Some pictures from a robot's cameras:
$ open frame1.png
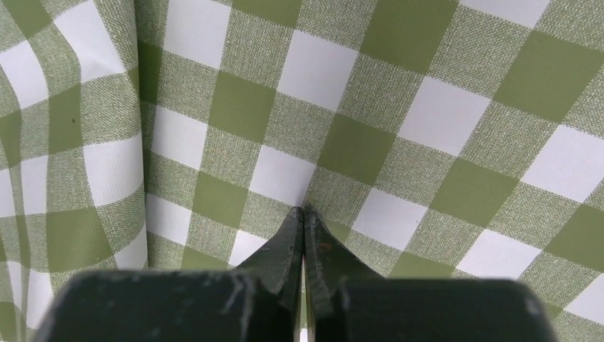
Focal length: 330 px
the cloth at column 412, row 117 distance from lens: 12 centimeters
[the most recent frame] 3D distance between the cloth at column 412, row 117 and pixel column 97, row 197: 13 centimeters
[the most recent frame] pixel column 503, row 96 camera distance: 11 centimeters
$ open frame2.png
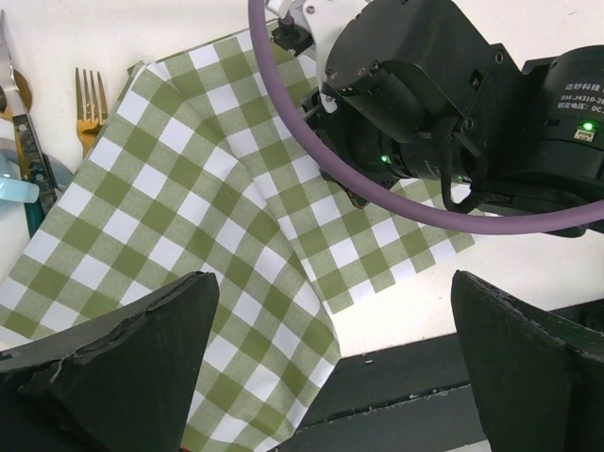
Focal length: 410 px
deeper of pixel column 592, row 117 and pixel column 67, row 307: pixel column 67, row 307
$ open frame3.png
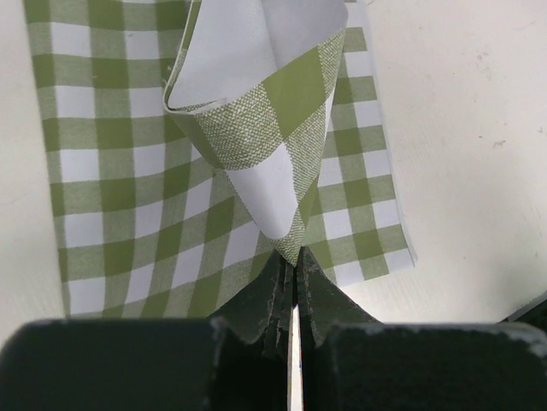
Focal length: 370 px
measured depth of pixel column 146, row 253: 29 centimeters
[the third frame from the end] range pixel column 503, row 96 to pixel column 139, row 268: 17 centimeters
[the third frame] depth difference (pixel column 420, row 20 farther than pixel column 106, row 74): 6 centimeters
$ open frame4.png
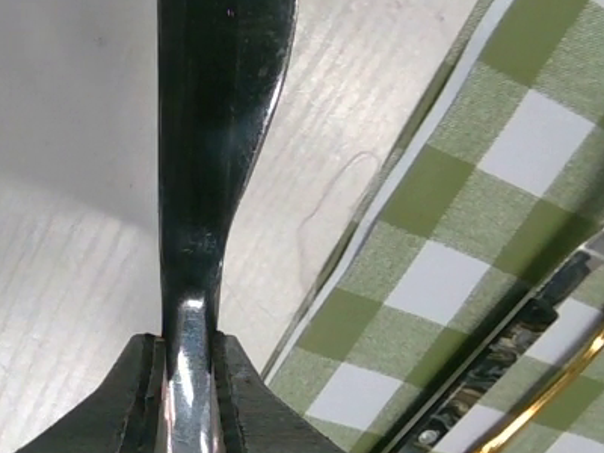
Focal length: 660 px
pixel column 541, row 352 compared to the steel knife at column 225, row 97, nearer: the steel knife at column 225, row 97
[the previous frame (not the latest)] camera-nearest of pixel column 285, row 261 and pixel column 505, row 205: pixel column 285, row 261
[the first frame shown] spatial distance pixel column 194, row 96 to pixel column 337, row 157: 6 centimeters
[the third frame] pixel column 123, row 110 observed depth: 30 centimeters
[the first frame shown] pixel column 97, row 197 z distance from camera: 14 centimeters
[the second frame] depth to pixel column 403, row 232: 43 centimeters
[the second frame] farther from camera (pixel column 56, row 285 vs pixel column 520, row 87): pixel column 56, row 285
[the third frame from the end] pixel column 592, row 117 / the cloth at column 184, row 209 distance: 35 centimeters
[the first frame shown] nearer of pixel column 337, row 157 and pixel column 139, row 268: pixel column 337, row 157
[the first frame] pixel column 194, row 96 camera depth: 14 centimeters
